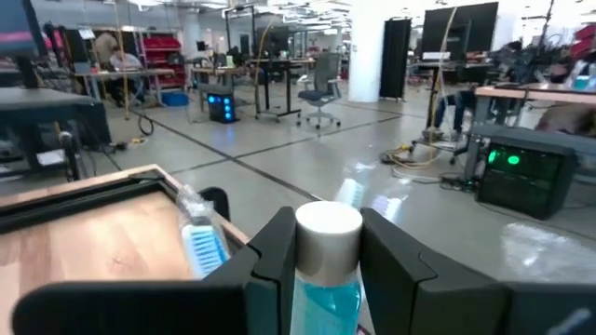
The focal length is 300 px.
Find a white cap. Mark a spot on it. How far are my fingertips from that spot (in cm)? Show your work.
Where the fingertips would meet: pixel (327, 219), depth: about 10.9 cm
White cap: pixel (330, 221), depth: about 9.6 cm
Ahead = object depth - fingertip depth = 9.6 - 10.9 = -1.3 cm
Right of the fingertips: about 0.0 cm
Down from the fingertips: about -0.1 cm
Total distance = sqrt(ahead^2 + right^2 + down^2) = sqrt((-1.3)^2 + 0.0^2 + (-0.1)^2) = 1.3 cm
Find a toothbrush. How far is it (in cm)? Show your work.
Pixel: (208, 256)
Edge pixels: (186, 255), (220, 240)
Size in the image = sqrt((220 - 186)^2 + (255 - 240)^2) = 37 px
Actual size: about 1.8 cm
Distance from the camera = focal length * actual size / size in the image = 300 * 1.8 / 37 = 14.6 cm
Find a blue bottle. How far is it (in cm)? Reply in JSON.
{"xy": [328, 296], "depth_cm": 9.5}
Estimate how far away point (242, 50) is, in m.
5.38
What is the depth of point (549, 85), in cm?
224.3
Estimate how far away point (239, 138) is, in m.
4.02
